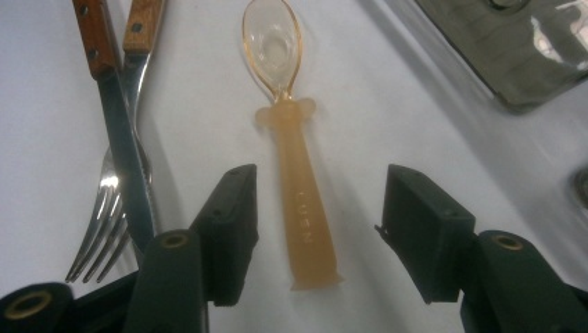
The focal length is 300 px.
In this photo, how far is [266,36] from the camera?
0.154 meters

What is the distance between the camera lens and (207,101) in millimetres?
147

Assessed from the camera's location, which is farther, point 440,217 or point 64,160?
point 64,160

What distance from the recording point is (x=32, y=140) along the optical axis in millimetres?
147

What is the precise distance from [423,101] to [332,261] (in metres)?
0.085

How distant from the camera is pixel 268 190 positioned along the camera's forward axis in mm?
136

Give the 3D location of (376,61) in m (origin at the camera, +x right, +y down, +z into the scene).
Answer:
(0.041, -0.051, 0.147)

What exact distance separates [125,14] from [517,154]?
0.208m

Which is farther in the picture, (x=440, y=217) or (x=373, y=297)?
(x=373, y=297)

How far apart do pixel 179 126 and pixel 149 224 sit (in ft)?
0.157

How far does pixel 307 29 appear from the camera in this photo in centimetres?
15.4

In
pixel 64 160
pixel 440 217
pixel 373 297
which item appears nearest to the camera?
pixel 440 217

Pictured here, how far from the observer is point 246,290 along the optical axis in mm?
126

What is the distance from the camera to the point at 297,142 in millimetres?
130

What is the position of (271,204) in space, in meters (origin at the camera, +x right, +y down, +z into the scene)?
(-0.010, 0.017, 0.134)

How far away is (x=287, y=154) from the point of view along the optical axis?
0.423 feet

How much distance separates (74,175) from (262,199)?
0.298 ft

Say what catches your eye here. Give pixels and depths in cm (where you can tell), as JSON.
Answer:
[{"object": "amber see-through plastic spoon", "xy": [294, 181]}, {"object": "wooden-handled knife", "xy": [121, 139], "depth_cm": 13.4}, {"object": "wooden-handled fork", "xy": [104, 243], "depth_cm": 13.3}]
